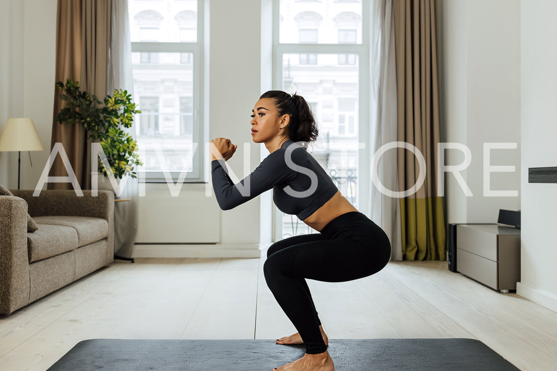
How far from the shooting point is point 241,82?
4.18 meters

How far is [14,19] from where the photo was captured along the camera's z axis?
4.05 meters

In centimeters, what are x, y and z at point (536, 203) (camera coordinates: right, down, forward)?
(149, 10, 270)

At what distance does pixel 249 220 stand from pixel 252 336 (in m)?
2.18

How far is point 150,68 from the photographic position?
459 centimetres

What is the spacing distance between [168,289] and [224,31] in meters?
2.35

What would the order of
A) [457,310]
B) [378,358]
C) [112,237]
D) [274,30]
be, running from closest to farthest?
[378,358], [457,310], [112,237], [274,30]

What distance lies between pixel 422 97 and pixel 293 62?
1.36 m

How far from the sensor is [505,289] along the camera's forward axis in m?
2.93

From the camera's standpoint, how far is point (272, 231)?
4.71 m

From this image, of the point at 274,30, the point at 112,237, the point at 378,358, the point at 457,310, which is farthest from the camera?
the point at 274,30

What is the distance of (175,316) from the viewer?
2408 mm

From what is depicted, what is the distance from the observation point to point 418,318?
7.82 ft

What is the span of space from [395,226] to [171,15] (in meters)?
2.95

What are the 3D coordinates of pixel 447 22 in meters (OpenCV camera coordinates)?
(1.49, -1.43, 4.08)

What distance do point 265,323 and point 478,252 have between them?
1.71 m

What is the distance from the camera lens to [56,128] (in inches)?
159

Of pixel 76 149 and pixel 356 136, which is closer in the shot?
pixel 76 149

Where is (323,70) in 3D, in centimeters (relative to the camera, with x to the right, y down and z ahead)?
(46, -116, 470)

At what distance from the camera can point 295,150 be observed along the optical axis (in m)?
1.70

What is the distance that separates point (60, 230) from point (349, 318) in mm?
1773

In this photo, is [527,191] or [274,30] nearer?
[527,191]

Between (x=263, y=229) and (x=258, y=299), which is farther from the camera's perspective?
(x=263, y=229)
